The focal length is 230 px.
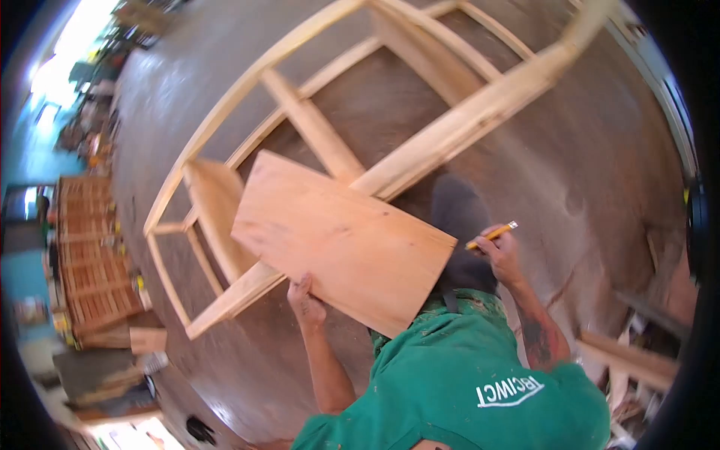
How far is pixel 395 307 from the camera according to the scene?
449mm

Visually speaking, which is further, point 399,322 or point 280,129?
point 280,129

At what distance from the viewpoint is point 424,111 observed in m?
0.695

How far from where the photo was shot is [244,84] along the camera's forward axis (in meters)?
0.561

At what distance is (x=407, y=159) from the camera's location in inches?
17.88

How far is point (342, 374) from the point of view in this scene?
43.0cm

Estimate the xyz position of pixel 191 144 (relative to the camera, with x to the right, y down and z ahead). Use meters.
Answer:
(-0.568, -0.302, 0.635)

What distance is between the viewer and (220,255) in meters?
0.631

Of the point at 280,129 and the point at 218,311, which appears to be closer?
the point at 218,311

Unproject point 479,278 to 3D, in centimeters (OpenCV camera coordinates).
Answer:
(27.9, 10.6, 44.1)

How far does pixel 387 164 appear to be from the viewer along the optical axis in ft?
1.513

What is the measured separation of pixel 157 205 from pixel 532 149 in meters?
1.514

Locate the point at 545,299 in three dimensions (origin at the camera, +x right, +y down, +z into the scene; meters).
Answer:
(0.706, 0.254, 0.590)

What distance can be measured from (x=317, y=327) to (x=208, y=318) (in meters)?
0.507

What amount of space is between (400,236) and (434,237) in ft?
0.218

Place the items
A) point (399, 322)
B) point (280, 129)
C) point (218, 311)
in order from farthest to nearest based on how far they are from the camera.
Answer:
point (280, 129)
point (218, 311)
point (399, 322)

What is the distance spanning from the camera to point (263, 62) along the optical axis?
547 millimetres

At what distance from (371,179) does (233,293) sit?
0.520 metres

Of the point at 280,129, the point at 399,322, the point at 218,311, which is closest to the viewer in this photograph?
the point at 399,322

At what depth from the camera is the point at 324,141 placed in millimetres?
545

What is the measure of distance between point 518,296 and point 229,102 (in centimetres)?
91.6

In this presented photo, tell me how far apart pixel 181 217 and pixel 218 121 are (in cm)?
80.5
